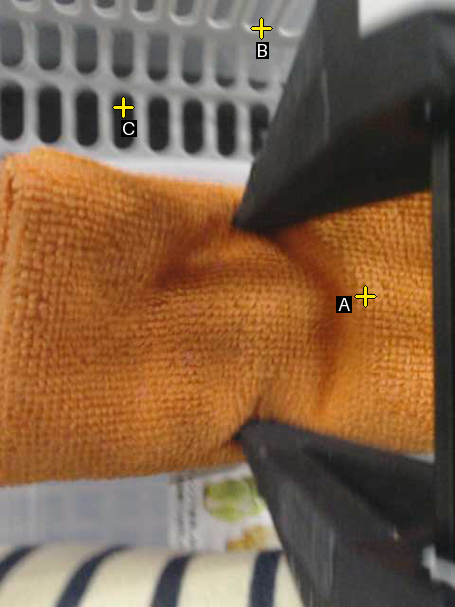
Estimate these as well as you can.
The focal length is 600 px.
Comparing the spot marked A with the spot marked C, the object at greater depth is the spot marked C.
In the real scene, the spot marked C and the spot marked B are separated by 0.063 m, point to point.
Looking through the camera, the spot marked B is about 0.236 m away.
